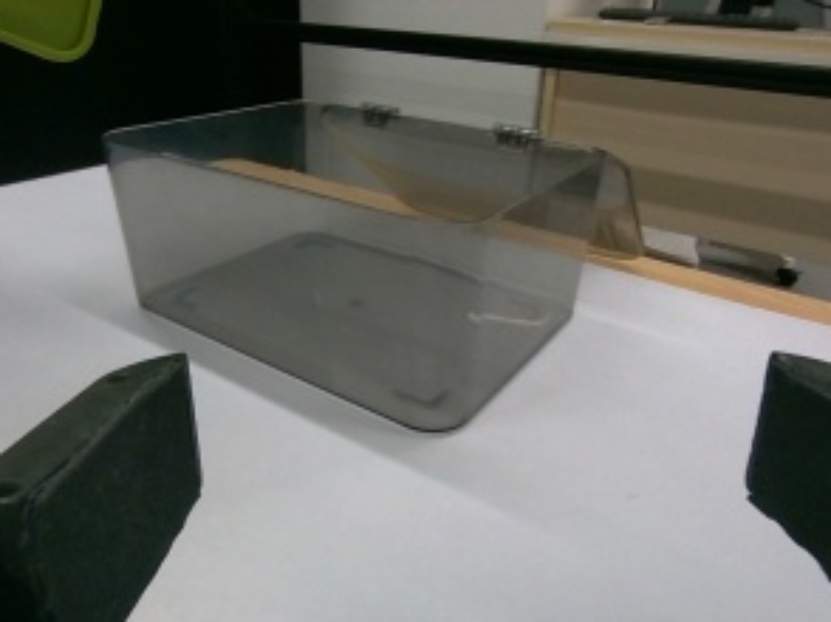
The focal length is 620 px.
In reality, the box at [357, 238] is 25.1 cm wide.
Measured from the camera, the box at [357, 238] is 24.3 cm away.
